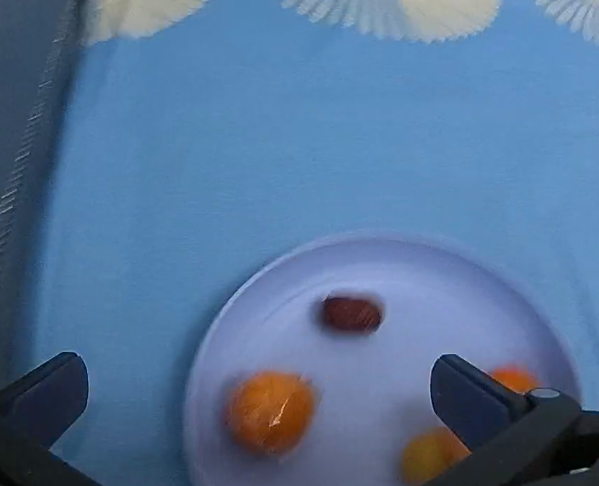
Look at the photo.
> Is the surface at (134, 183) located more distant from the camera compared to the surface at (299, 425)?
Yes.
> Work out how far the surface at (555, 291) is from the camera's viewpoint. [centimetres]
30.3 centimetres.
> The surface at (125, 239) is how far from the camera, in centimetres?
29.4 centimetres.
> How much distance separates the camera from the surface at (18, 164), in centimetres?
27.8 centimetres.
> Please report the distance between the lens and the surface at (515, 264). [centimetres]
31.3 centimetres.
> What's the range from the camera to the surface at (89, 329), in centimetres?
25.5 centimetres.
